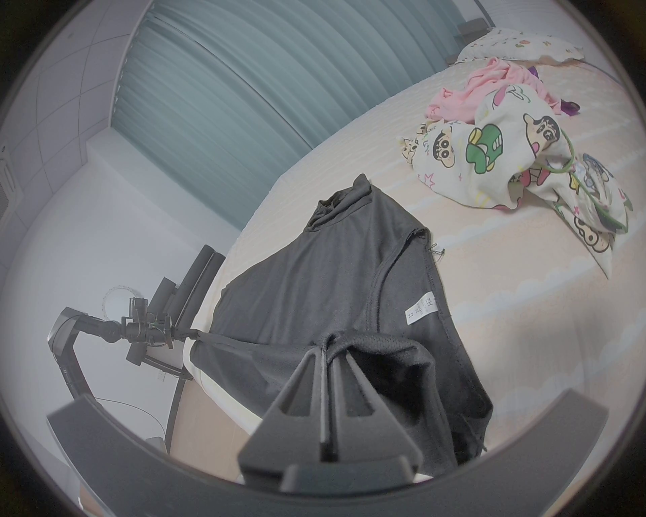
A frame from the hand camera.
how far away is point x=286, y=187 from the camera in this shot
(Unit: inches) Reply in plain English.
The range from the camera to point x=286, y=187 is 34.2in.

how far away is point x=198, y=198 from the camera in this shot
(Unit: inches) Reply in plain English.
The range from the camera to point x=198, y=198 is 80.4in.

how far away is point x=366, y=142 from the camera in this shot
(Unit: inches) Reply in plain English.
The range from the camera to point x=366, y=142 is 19.7in.

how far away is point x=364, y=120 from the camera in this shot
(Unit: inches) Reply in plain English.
The range from the camera to point x=364, y=120 is 29.9in.

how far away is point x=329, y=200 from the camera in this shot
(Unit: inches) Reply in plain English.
The range from the camera to point x=329, y=200 is 13.7in.

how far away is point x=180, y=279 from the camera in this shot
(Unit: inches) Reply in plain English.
The range from the camera to point x=180, y=279 is 68.7in.

